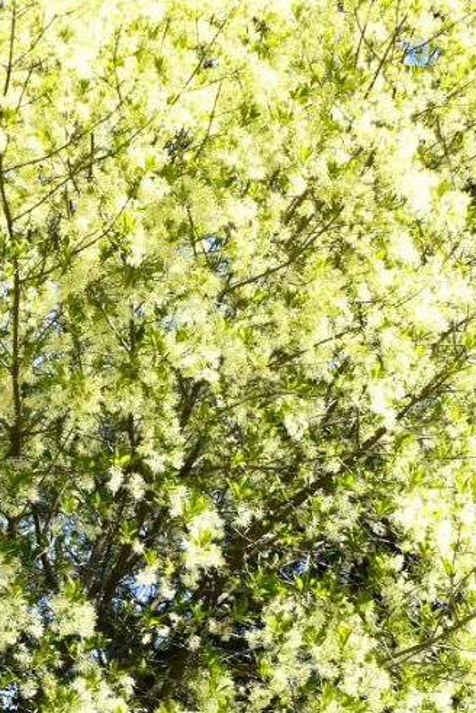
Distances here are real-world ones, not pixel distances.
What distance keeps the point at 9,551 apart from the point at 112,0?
1.89 meters

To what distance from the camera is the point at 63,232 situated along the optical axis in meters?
5.08

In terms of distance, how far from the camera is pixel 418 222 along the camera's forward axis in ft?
18.1

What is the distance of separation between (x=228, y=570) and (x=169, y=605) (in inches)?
11.8

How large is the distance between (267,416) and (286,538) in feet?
1.58

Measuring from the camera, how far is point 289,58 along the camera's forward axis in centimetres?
572

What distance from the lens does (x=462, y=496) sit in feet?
16.3

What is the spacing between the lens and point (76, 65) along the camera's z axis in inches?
192

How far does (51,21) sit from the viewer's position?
4.87 meters

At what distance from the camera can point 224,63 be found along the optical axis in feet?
17.8

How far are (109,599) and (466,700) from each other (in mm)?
1522

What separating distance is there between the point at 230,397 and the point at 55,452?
26.4 inches

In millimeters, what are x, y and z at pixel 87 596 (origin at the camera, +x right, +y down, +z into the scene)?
(-577, 925, 5683)

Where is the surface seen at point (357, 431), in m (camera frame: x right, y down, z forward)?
(0.43, 0.27, 5.45)

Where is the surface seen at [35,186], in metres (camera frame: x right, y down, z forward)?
(-0.70, -0.59, 5.17)

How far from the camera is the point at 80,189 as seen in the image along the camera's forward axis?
521cm

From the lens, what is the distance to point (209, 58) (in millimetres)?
5406

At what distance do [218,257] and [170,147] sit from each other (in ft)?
1.42
